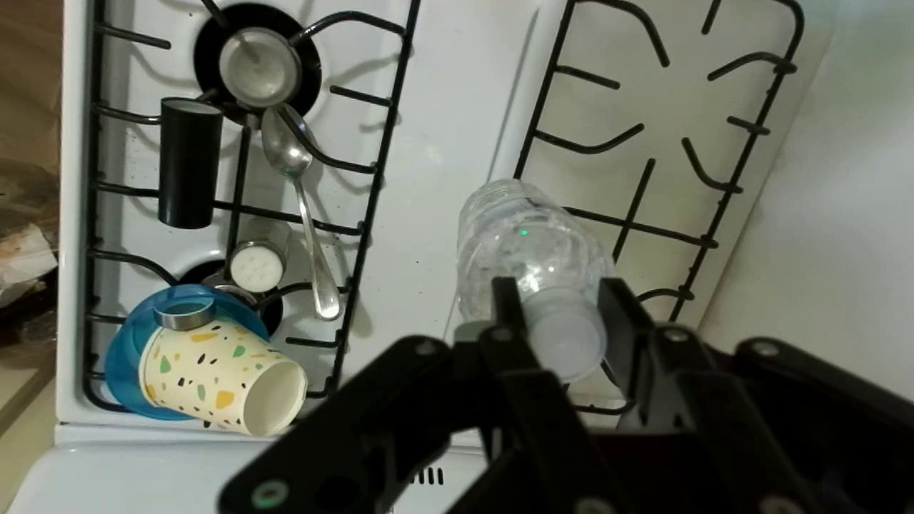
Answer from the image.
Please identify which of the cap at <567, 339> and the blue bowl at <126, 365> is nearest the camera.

the cap

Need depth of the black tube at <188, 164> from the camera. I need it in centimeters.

38.8cm

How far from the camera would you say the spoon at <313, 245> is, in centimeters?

46.2cm

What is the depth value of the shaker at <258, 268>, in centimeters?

42.5cm

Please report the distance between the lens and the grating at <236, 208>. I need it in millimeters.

454mm

